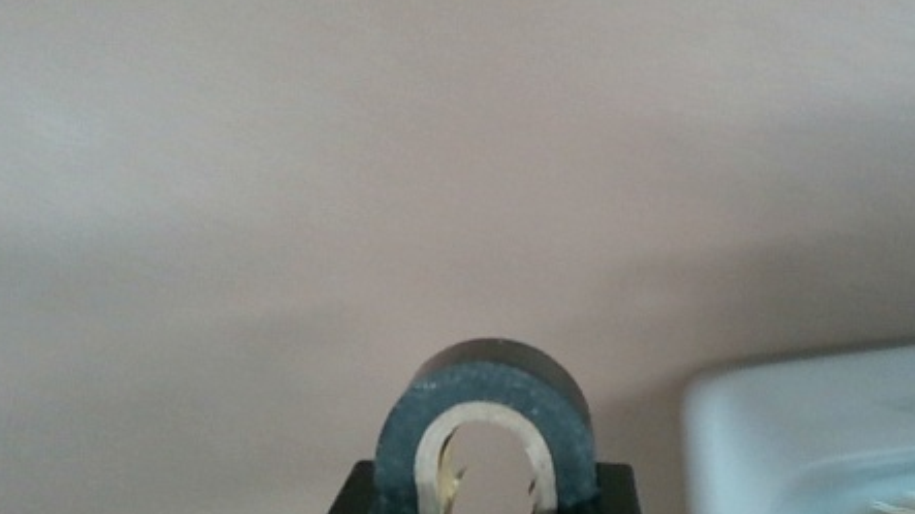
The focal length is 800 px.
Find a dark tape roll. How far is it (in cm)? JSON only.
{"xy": [505, 384], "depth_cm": 14.1}
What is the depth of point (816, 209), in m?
0.308
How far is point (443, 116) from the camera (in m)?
0.298
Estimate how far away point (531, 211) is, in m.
0.304
